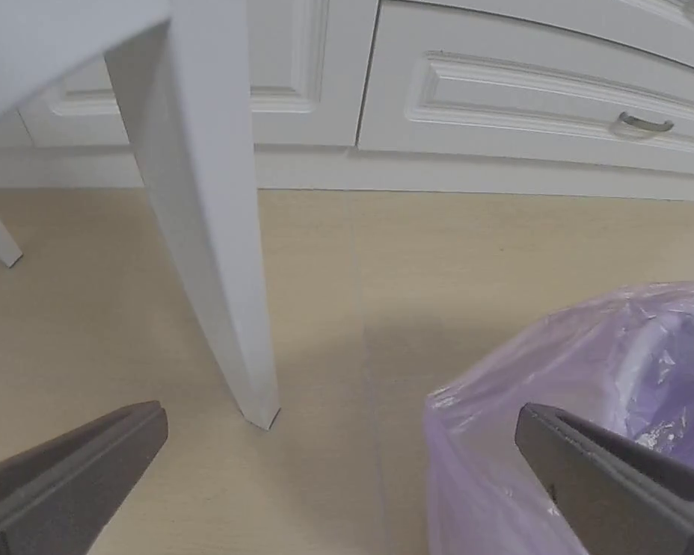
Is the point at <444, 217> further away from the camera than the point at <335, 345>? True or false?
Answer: true
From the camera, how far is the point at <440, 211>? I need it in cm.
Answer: Its depth is about 51.8 cm.
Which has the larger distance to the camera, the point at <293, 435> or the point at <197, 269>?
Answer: The point at <293, 435>.
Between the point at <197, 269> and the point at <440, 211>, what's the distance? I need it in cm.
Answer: 43.9 cm
